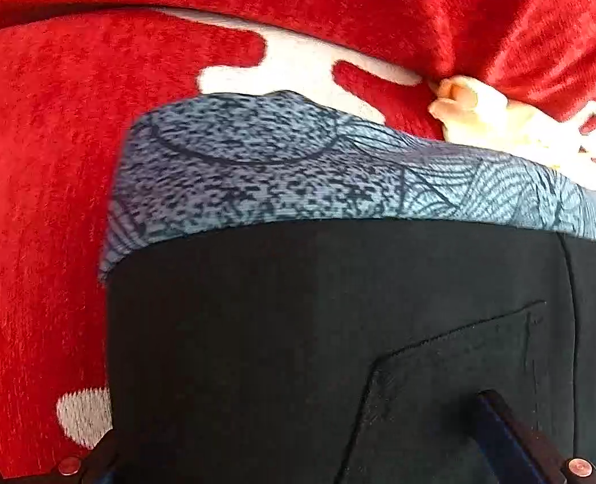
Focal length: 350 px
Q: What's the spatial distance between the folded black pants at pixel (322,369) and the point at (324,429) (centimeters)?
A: 1.5
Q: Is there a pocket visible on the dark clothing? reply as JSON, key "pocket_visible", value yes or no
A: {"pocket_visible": "yes"}
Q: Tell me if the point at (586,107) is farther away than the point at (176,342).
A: yes
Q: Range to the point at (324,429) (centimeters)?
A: 7.4
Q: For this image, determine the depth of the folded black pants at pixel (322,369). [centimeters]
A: 7.8
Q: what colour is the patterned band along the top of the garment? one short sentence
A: The patterned band is blue-grey with darker markings.
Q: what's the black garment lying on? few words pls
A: a red and white fuzzy fabric
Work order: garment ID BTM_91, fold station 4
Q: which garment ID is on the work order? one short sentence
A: The garment ID is BTM_91.
